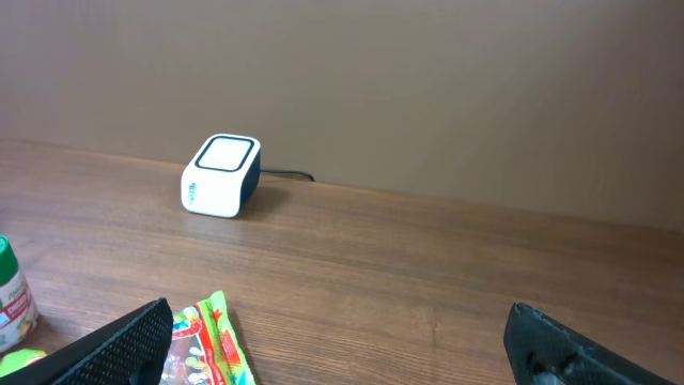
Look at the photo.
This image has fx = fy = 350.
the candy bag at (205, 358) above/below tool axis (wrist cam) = down: 0.150 metres
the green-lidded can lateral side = left
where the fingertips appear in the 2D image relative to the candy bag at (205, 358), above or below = above
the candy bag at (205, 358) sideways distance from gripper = left: 0.100 metres
